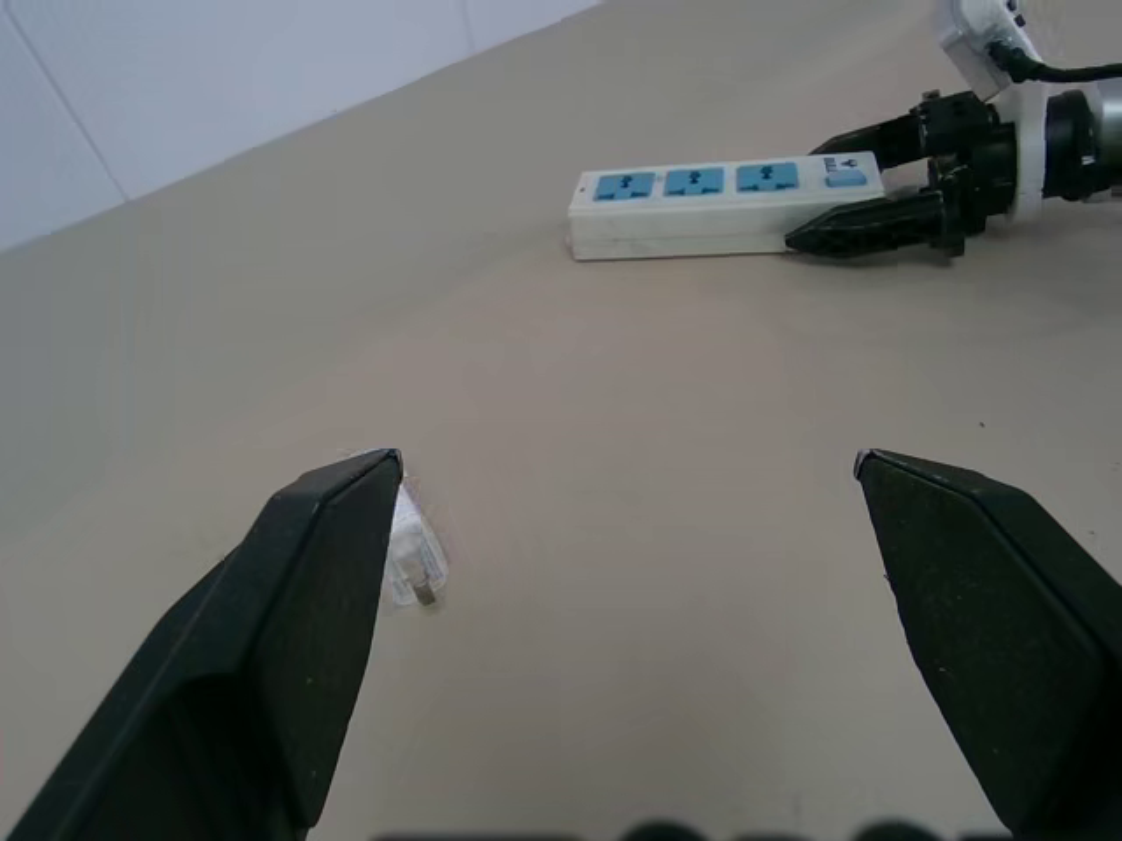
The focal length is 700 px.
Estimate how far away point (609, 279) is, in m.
0.403
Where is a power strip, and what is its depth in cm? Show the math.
Location: (703, 209)
Endpoints: (570, 218), (871, 198)
Size in the image = sqrt((871 - 570)^2 + (218 - 198)^2) = 302 px
Actual size: about 16.5 cm
Depth = focal length * actual size / size in the image = 700 * 16.5 / 302 = 38.2 cm
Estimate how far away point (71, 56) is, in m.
0.547
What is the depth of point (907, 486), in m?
0.090
